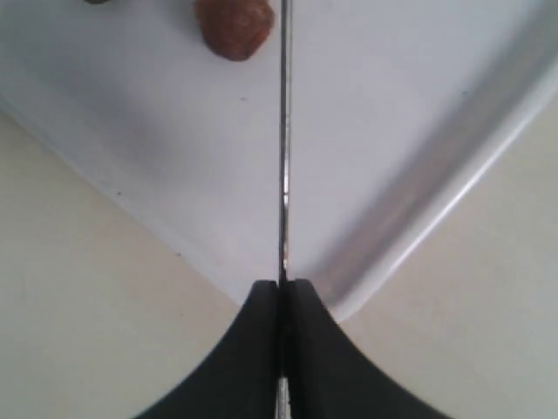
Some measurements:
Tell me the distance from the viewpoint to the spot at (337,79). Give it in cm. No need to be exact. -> Approx. 15 centimeters.
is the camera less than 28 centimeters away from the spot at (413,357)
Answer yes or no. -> Yes.
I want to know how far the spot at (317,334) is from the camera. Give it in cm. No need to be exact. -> Approx. 9 centimeters.
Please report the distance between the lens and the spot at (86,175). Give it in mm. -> Approx. 173 millimeters.
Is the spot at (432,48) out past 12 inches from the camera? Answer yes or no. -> No.
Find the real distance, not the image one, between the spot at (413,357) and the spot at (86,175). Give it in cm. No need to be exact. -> Approx. 14 centimeters.
